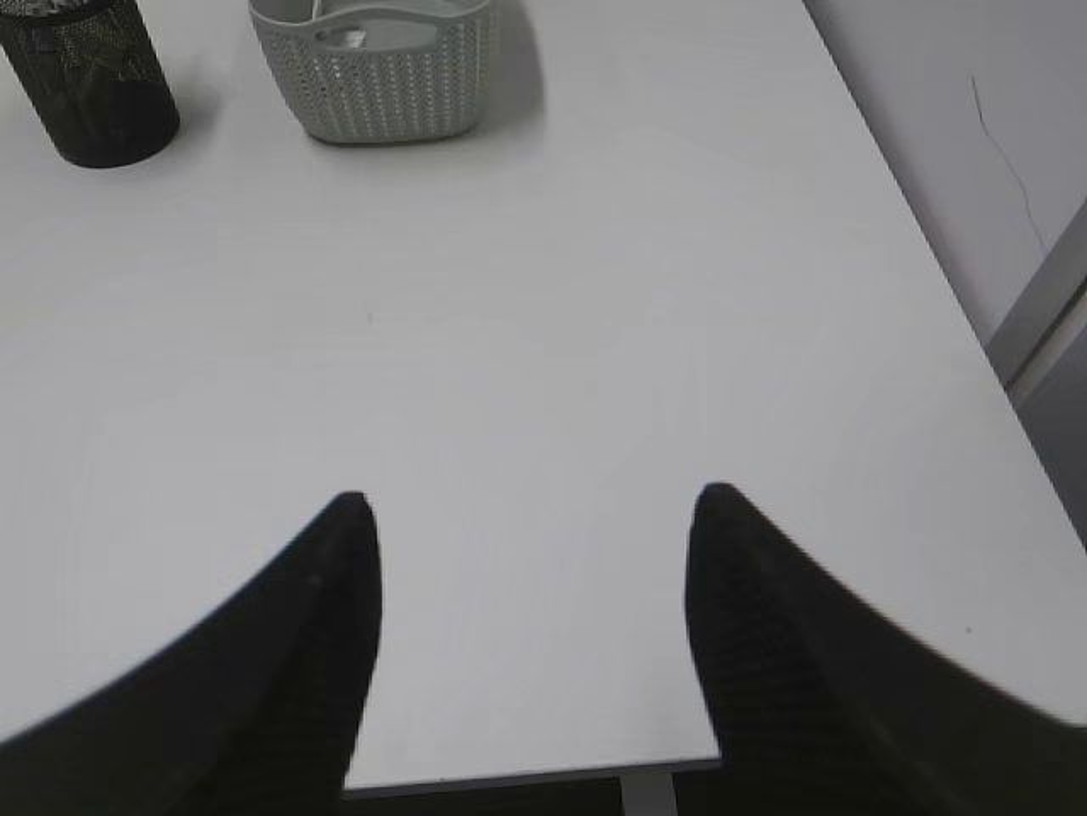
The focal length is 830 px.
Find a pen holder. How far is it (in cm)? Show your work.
Pixel: (90, 82)
Edges: (29, 97), (153, 48)
Span in pixels = sqrt((153 - 29)^2 + (97 - 48)^2) = 133 px
Real span ≈ 7.5 cm
Distance from the camera = focal length * real span / span in pixels = 830 * 7.5 / 133 = 46.8 cm
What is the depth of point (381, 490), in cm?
38.2
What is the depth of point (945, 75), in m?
0.495
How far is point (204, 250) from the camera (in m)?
0.475
